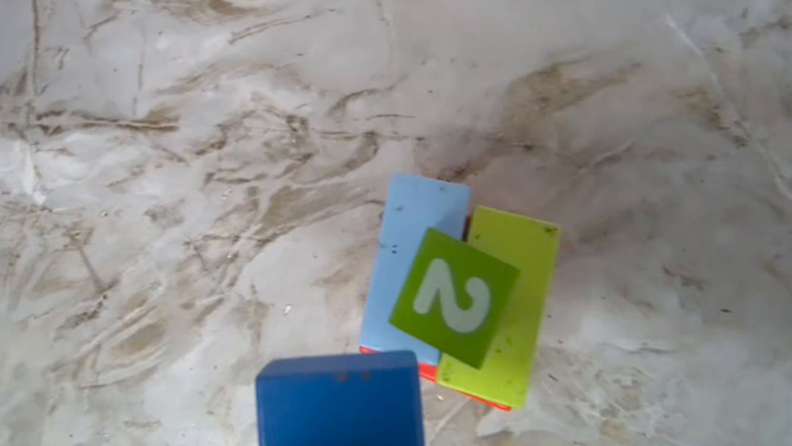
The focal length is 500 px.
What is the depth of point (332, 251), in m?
0.227
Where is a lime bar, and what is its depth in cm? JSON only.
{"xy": [518, 239], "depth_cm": 17.2}
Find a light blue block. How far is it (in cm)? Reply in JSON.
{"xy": [425, 205], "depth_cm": 17.8}
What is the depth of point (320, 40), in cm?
23.7
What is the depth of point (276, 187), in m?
0.233
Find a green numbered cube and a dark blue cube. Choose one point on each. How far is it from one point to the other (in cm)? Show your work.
Green numbered cube: at (455, 294), depth: about 14.2 cm
Dark blue cube: at (337, 405), depth: about 8.7 cm
Difference across the image: about 3.4 cm
Depth difference = 14.2 - 8.7 = 5.5 cm
Total distance = sqrt(difference across the image^2 + depth difference^2) = sqrt(3.4^2 + 5.5^2) = 6.5 cm
